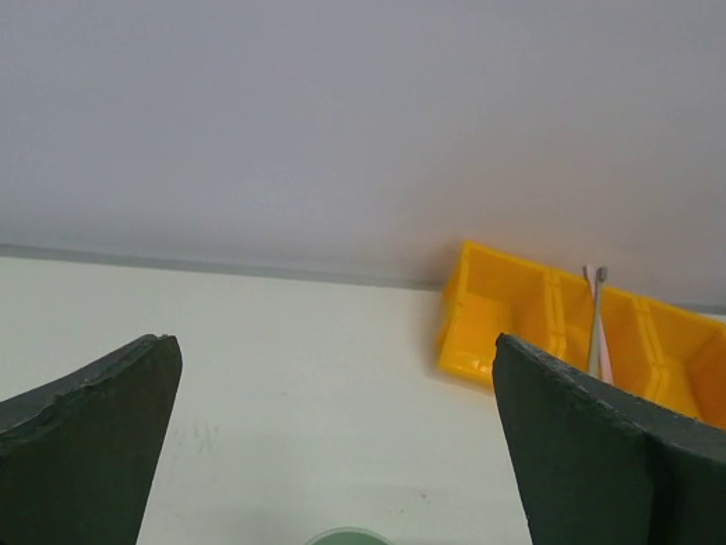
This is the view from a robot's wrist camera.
In this image, which is closer: the spot at pixel <70, 433> or the spot at pixel <549, 238>? Use a full sentence.

When the spot at pixel <70, 433> and the spot at pixel <549, 238> are compared by distance to the camera, the closer is the spot at pixel <70, 433>.

Is the spot at pixel <553, 495> further back in the scene than the spot at pixel <675, 530>? (yes/no)

Yes

does the spot at pixel <507, 77> exceed 100 cm in distance from the camera
(yes/no)

No

Tell me the distance from the viewpoint to the spot at pixel <52, 69>. Use a full sentence.

From where the picture was taken, the spot at pixel <52, 69> is about 52.0 cm away.

